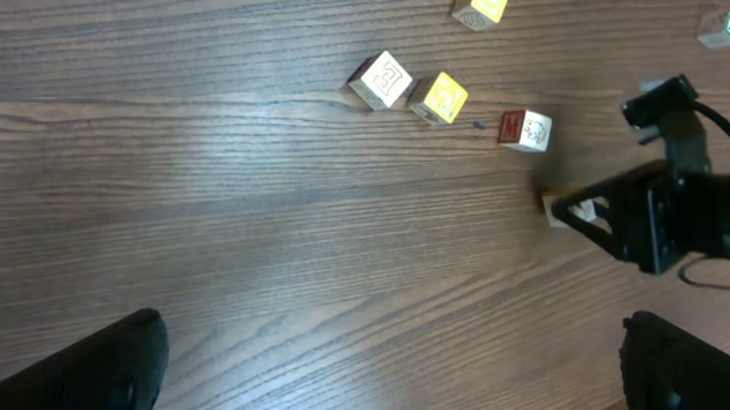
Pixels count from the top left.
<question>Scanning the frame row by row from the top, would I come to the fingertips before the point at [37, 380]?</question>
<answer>yes</answer>
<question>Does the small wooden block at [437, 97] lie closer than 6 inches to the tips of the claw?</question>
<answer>no</answer>
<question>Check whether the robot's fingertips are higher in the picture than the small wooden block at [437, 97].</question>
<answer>no</answer>
